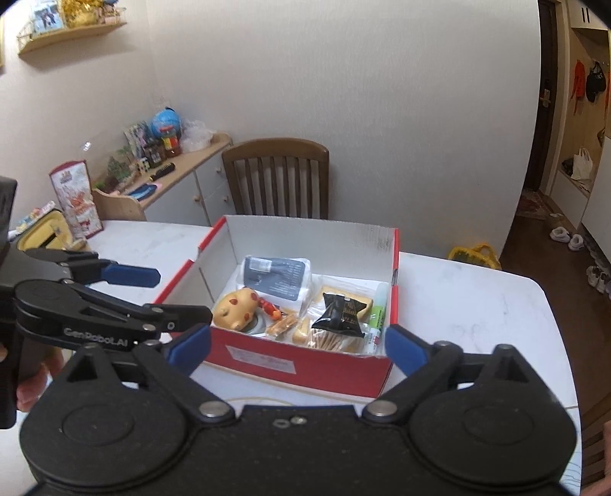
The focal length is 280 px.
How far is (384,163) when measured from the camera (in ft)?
3.457

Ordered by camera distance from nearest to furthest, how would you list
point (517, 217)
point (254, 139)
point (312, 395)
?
1. point (312, 395)
2. point (254, 139)
3. point (517, 217)

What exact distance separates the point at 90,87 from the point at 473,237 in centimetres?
172.3

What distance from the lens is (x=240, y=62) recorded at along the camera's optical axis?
0.913 m

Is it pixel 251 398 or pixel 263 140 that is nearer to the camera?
pixel 251 398

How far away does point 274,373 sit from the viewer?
32.1 centimetres

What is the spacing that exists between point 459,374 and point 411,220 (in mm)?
1207

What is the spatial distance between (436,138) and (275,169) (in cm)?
67.0

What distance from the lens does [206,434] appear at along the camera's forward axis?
0.158 ft

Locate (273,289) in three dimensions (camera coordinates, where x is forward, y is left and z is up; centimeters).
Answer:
(41.3, 3.8, -4.1)

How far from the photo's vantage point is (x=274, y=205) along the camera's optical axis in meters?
1.238

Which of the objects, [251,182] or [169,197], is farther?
[251,182]

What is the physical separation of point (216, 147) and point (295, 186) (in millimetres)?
375

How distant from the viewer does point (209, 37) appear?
852mm

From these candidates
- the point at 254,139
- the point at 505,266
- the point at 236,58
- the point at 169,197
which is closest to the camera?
the point at 169,197

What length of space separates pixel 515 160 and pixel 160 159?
1.441m

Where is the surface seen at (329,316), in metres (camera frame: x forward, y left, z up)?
(0.305, -0.033, -0.061)

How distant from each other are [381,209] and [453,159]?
1.282ft

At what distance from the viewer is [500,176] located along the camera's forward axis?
0.918 m

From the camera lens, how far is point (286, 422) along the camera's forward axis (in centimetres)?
5.4

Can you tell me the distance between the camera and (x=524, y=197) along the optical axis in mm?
2058

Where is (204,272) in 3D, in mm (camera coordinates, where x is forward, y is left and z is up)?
(417, 144, -17)
